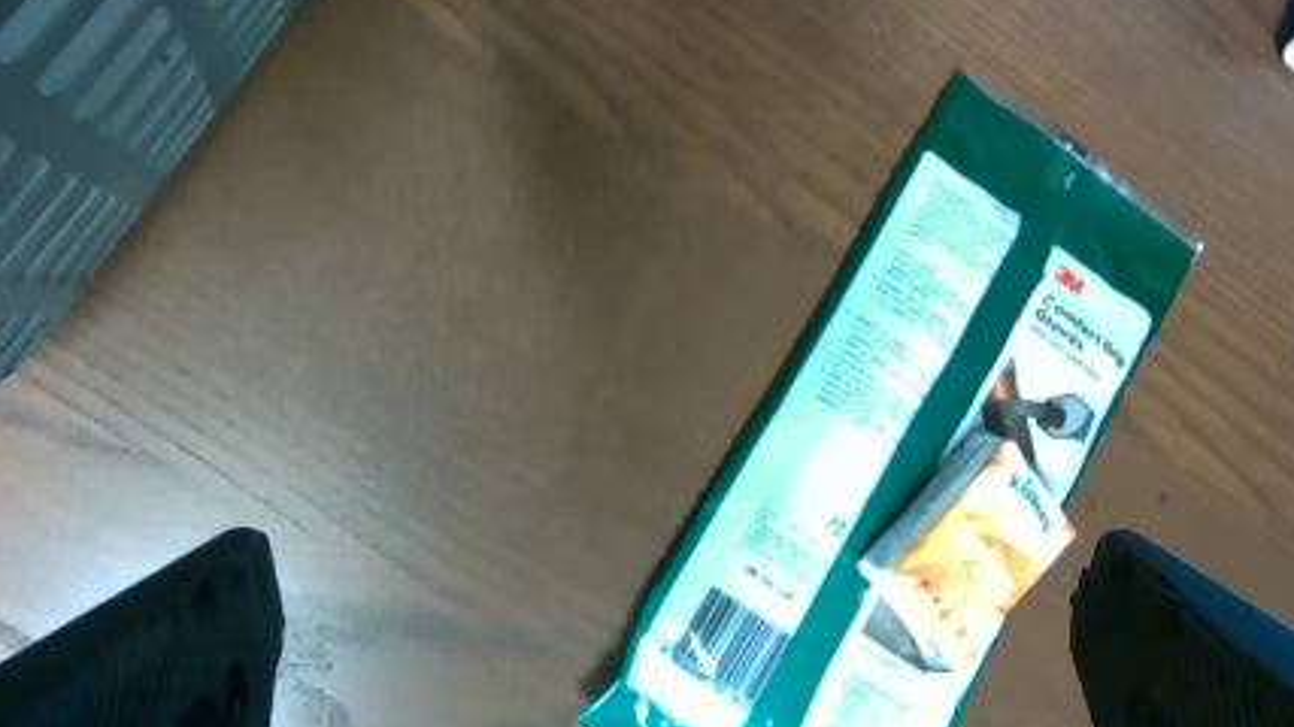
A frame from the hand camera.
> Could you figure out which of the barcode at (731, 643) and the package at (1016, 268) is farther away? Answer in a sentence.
Of the pair the barcode at (731, 643) and the package at (1016, 268), the one farther out is the package.
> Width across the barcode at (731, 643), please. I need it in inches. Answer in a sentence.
Measured across, the barcode at (731, 643) comes to 1.4in.
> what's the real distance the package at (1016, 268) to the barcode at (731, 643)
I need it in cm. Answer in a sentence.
In the real scene, the package at (1016, 268) and the barcode at (731, 643) are separated by 19.1cm, point to point.
